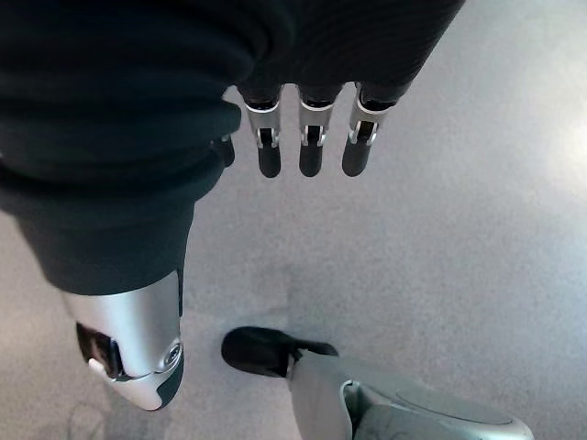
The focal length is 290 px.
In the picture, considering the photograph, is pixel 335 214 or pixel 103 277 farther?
pixel 335 214

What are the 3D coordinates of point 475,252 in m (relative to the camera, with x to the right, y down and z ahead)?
(0.359, 0.033, 0.532)

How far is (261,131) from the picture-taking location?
0.543 ft

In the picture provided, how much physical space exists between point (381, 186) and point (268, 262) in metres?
0.268

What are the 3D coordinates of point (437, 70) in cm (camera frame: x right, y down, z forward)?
(35.2, -37.0, 64.8)

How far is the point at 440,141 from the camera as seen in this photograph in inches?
23.48

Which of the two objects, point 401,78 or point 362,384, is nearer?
point 401,78

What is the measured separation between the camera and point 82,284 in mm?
93

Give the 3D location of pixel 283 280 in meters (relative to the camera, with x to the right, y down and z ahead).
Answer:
(0.007, 0.082, 0.518)

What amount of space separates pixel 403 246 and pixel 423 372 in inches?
8.45

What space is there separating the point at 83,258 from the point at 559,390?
2.273ft

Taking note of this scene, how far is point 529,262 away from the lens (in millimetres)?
527

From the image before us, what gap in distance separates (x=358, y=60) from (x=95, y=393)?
595mm

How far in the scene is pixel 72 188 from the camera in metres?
0.065

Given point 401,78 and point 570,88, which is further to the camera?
point 570,88

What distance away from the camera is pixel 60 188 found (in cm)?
6.5

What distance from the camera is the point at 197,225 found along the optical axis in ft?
1.788

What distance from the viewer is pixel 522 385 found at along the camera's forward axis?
0.471 metres

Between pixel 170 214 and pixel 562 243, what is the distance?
0.723 m

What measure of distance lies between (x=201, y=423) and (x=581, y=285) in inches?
27.80

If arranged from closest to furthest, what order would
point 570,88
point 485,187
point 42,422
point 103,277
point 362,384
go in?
point 103,277, point 362,384, point 42,422, point 485,187, point 570,88

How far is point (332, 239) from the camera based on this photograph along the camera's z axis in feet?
1.764

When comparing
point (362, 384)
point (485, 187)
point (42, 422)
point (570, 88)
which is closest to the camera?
point (362, 384)
